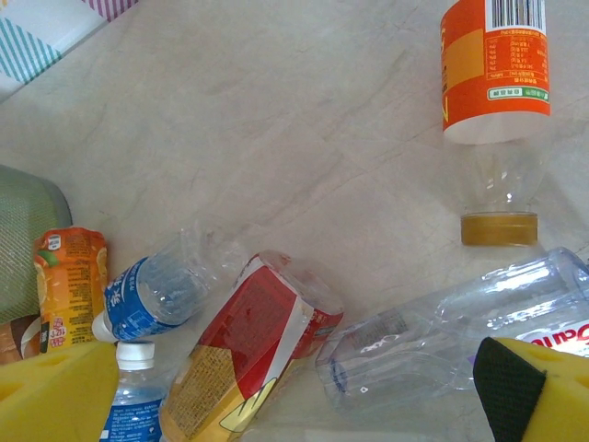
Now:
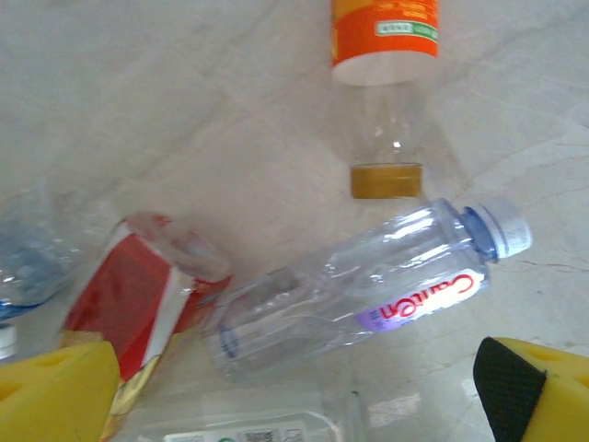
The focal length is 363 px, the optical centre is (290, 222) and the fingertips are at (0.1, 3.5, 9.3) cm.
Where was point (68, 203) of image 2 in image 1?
[211, 240]
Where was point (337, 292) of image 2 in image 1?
[451, 332]
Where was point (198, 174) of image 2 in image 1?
[315, 222]
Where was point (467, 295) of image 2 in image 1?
out of view
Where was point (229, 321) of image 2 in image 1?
[341, 354]
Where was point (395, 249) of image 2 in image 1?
[511, 295]
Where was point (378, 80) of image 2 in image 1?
[489, 139]
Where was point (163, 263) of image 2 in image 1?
[290, 292]
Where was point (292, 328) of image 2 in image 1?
[402, 364]
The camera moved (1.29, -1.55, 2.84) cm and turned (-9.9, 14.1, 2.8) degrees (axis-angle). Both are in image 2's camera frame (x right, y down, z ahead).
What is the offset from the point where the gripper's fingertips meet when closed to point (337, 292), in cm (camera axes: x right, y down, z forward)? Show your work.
Match in image 1: (451, 332)
Lens distortion: small
Without the rotation = (451, 332) rotated by (9.9, -14.1, -2.8) degrees = (352, 256)
Disparity in y = 256 - 292 = -36 px
Pixels from centre = 256 - 222 = 34 px
Depth = (focal length × move down - pixels from centre × move ahead) / disparity = (363 × (-1.55) - 34 × 2.84) / (-36) = (-562.65 - 96.56) / (-36) = -659.21 / (-36) = 18.3 cm
Right of the camera = (x - centre x) × depth / focal length = (337 - 290) × 18.3 / 363 = 2.4 cm
Down from the camera = (y - centre y) × depth / focal length = (292 - 222) × 18.3 / 363 = 3.5 cm
Offset = (right, down, depth) - fingertips = (2.4, 3.5, 18.3) - (0.1, 3.5, 9.3) = (2.3, 0.0, 9.0) cm
Would closing now pinch that exact spot? no
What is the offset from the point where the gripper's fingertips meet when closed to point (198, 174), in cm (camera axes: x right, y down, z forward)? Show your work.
Match in image 1: (315, 222)
Lens distortion: small
Without the rotation = (315, 222) rotated by (9.9, -14.1, -2.8) degrees = (223, 159)
Disparity in x = 223 - 198 = 25 px
Pixels from centre = 223 - 290 = -67 px
Depth = (focal length × move right - pixels from centre × move ahead) / disparity = (363 × 1.29 - (-67) × 2.84) / 25 = (468.27 - (-190.28)) / 25 = 658.55 / 25 = 26.3 cm
Right of the camera = (x - centre x) × depth / focal length = (198 - 290) × 26.3 / 363 = -6.7 cm
Down from the camera = (y - centre y) × depth / focal length = (174 - 222) × 26.3 / 363 = -3.5 cm
Offset = (right, down, depth) - fingertips = (-6.7, -3.5, 26.3) - (0.1, 3.5, 9.3) = (-6.8, -7.0, 17.0) cm
Would closing now pinch that exact spot? no
